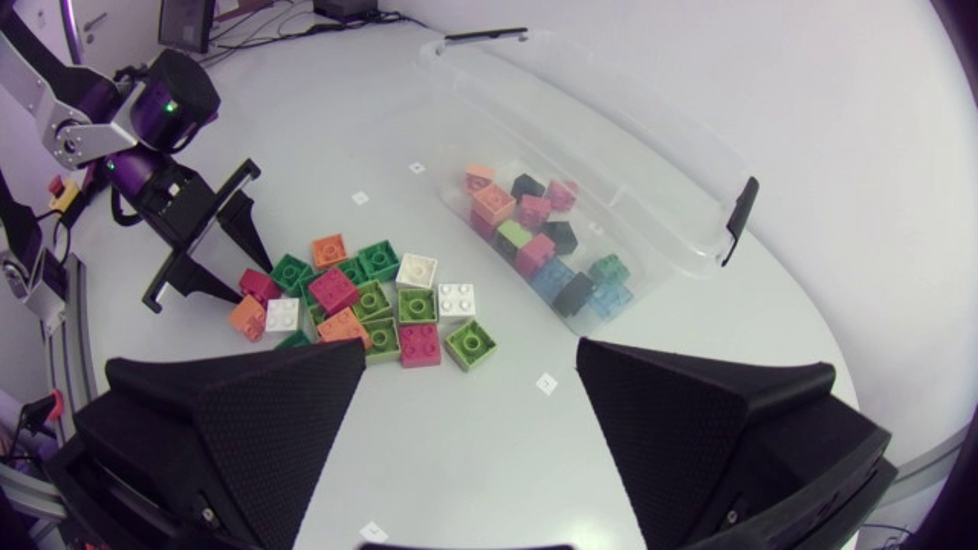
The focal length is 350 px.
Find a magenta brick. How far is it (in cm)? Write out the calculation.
Pixel: (419, 335)
Edge pixels: (401, 347), (439, 344)
Size in pixels = sqrt((439 - 401)^2 + (347 - 344)^2) = 38 px
Real size ≈ 3.1 cm
Depth = focal length * real size / size in pixels = 350 * 3.1 / 38 = 28.6 cm
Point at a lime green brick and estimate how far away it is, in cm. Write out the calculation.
Pixel: (469, 344)
Edge pixels: (457, 328), (481, 360)
Size in pixels = sqrt((481 - 457)^2 + (360 - 328)^2) = 40 px
Real size ≈ 3.4 cm
Depth = focal length * real size / size in pixels = 350 * 3.4 / 40 = 29.8 cm
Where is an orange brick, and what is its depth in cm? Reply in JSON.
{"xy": [341, 327], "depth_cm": 24.8}
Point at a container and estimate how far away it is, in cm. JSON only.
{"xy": [552, 86], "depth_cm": 36.1}
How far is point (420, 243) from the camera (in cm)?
35.7
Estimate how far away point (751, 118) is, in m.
0.382
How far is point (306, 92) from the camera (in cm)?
51.7
